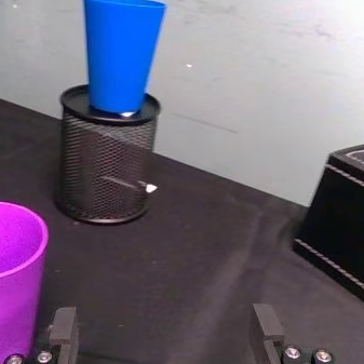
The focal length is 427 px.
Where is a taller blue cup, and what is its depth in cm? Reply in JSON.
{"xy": [124, 52], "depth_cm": 31.0}
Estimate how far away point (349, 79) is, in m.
0.61
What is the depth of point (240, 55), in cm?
68.1
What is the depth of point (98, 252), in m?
0.34
